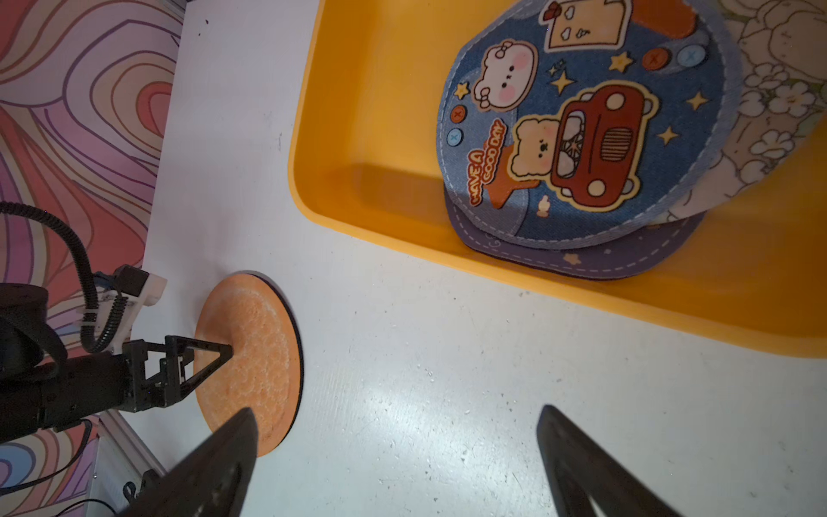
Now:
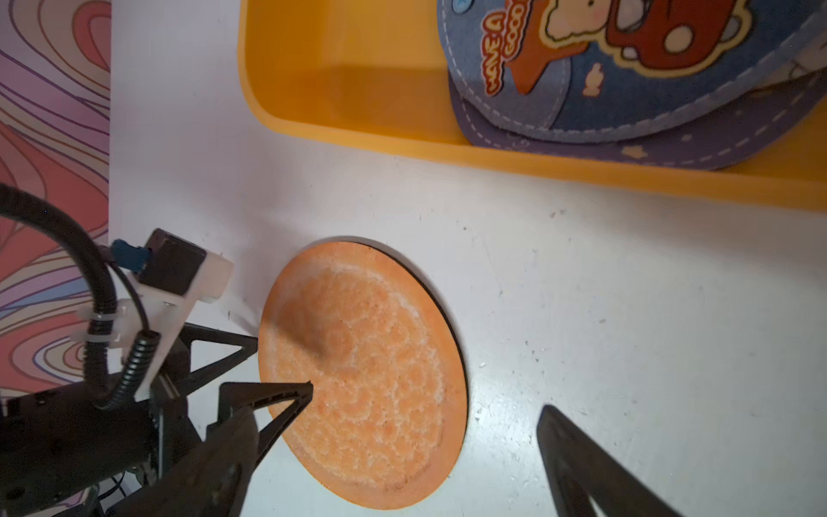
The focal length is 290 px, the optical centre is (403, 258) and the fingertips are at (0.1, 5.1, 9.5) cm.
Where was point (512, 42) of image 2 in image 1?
[488, 172]
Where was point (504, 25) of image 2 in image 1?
[483, 160]
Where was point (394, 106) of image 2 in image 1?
[402, 200]
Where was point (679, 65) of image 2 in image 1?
[598, 205]
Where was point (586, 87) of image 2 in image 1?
[539, 210]
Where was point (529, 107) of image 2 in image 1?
[500, 218]
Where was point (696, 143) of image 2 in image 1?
[613, 256]
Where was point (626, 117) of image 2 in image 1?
[566, 234]
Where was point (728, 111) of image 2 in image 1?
[633, 236]
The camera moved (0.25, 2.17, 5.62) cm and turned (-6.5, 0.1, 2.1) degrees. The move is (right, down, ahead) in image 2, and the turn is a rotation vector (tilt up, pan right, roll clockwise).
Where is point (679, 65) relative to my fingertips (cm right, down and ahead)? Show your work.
Same point in image 1: (598, 205)
Lens distortion: small, but non-square pixels can throw off triangulation
Depth ≈ 12.9 cm
Right of the camera ≈ 12.3 cm
Down from the camera ≈ -8.0 cm
From the fingertips = (right, down, depth) − fingertips = (12.3, -8.0, 12.9) − (0.1, 5.1, 9.5) = (12.2, -13.1, 3.4) cm
Between the fingers? no
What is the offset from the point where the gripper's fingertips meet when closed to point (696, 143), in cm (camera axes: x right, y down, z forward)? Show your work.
Same point in image 1: (613, 256)
Lens distortion: small
Without the rotation = (613, 256) rotated by (6.5, -0.1, -2.1) degrees = (613, 215)
Disparity in x = 613 − 696 = -83 px
Pixels from centre = 613 − 403 = 210 px
Depth = (focal length × move right − pixels from centre × move ahead) ÷ disparity = (290 × 0.25 − 210 × 5.62) ÷ (-83) = (72.5 − 1180.2) ÷ (-83) = -1107.7 ÷ (-83) = 13.3 cm
Right of the camera ≈ 13.5 cm
Down from the camera ≈ -4.9 cm
From the fingertips = (right, down, depth) − fingertips = (13.5, -4.9, 13.3) − (0.1, 5.1, 9.5) = (13.4, -10.0, 3.8) cm
Between the fingers? no
